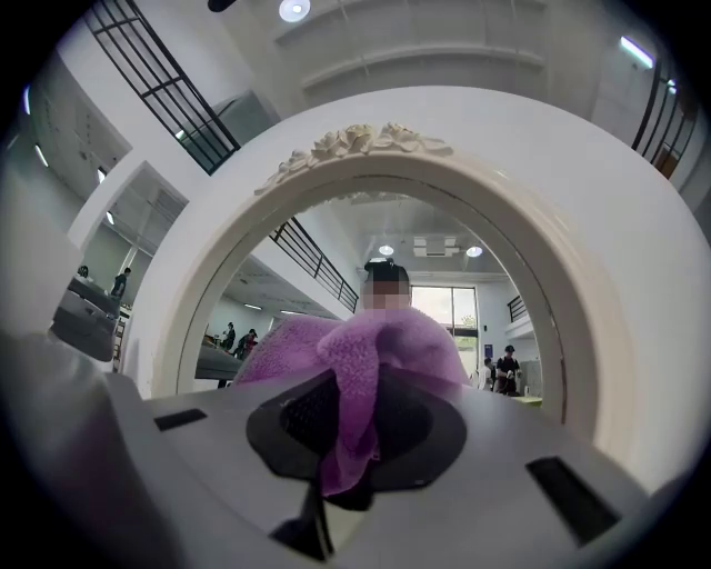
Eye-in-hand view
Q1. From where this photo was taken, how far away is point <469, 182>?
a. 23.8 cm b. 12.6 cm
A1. b. 12.6 cm

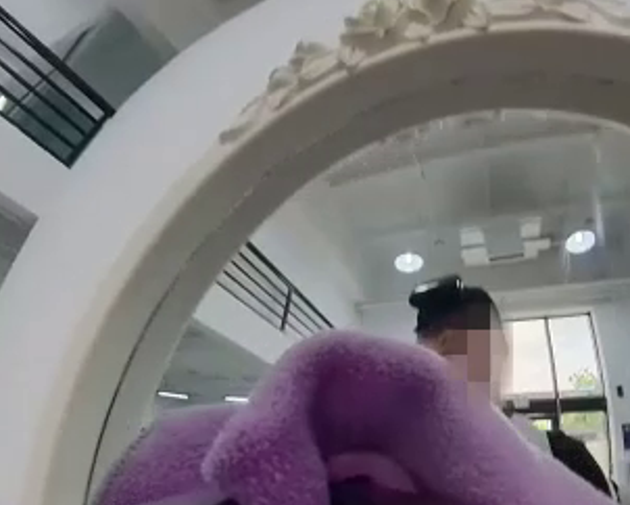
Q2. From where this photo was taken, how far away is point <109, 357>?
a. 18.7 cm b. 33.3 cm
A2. a. 18.7 cm

